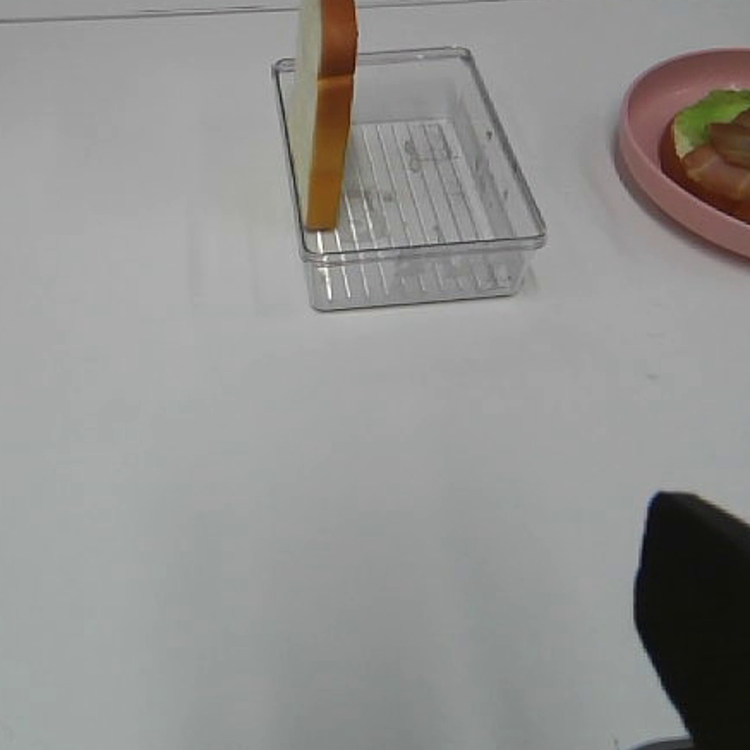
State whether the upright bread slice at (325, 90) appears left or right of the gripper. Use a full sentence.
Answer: The lateral correction needed for the upright bread slice at (325, 90) is to the right.
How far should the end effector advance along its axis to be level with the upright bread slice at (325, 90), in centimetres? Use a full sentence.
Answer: The fingertips would come level with the upright bread slice at (325, 90) after a forward move of 37.0 cm.
